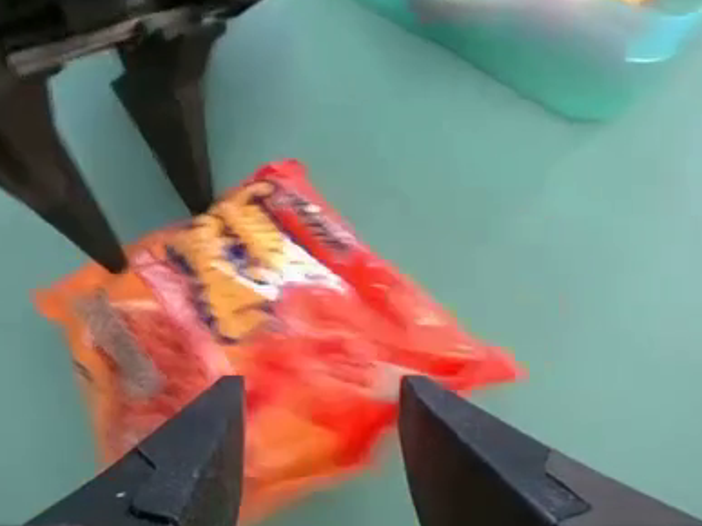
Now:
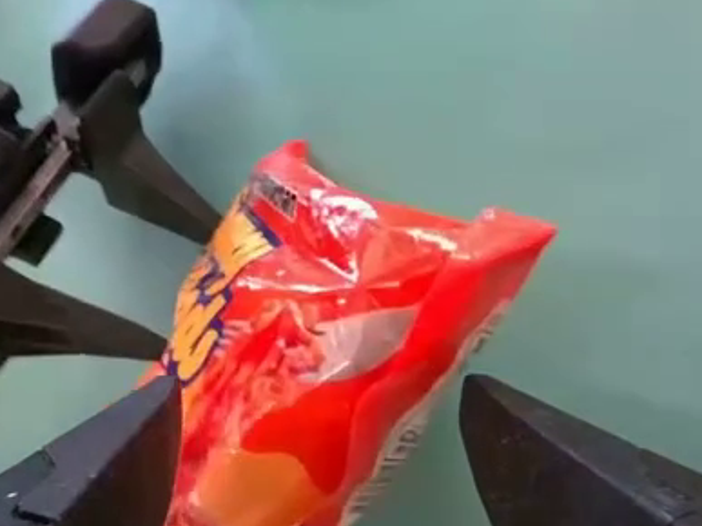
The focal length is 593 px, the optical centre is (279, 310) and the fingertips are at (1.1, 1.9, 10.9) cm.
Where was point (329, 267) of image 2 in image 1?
[382, 321]
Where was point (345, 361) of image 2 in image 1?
[391, 392]
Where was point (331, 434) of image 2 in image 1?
[367, 431]
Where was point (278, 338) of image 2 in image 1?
[338, 353]
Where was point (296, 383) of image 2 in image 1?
[350, 389]
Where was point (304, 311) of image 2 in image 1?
[362, 344]
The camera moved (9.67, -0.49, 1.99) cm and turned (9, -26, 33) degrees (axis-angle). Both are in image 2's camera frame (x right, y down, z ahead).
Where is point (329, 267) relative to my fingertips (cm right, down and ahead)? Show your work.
Same point in image 1: (382, 321)
Lens distortion: small
Without the rotation = (382, 321) rotated by (-9, 26, -33) degrees = (708, 264)
Shift in x = 708 - 329 = 379 px
Pixels from centre = 708 - 279 = 429 px
Depth = (focal length × move right - pixels from centre × move ahead) / shift = (593 × 9.67 - 429 × 1.99) / 379 = (5734.31 - 853.71) / 379 = 4880.6 / 379 = 12.9 cm
Right of the camera = (x - centre x) × depth / focal length = (329 - 279) × 12.9 / 593 = 1.1 cm
Down from the camera = (y - centre y) × depth / focal length = (267 - 310) × 12.9 / 593 = -0.9 cm
From the fingertips = (right, down, depth) - fingertips = (1.1, -0.9, 12.9) - (1.1, 1.9, 10.9) = (0.0, -2.8, 2.0) cm
If I closed now, would that point be between the fingertips? no
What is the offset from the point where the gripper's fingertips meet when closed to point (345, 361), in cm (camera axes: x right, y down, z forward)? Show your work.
Same point in image 1: (391, 392)
Lens distortion: small
Without the rotation = (391, 392) rotated by (-9, 26, -33) degrees = (781, 331)
Shift in x = 781 - 345 = 436 px
Pixels from centre = 781 - 279 = 502 px
Depth = (focal length × move right - pixels from centre × move ahead) / shift = (593 × 9.67 - 502 × 1.99) / 436 = (5734.31 - 998.98) / 436 = 4735.33 / 436 = 10.9 cm
Right of the camera = (x - centre x) × depth / focal length = (345 - 279) × 10.9 / 593 = 1.2 cm
Down from the camera = (y - centre y) × depth / focal length = (361 - 310) × 10.9 / 593 = 0.9 cm
From the fingertips = (right, down, depth) - fingertips = (1.2, 0.9, 10.9) - (1.1, 1.9, 10.9) = (0.1, -1.0, 0.0) cm
If I closed now, would that point be between the fingertips? yes
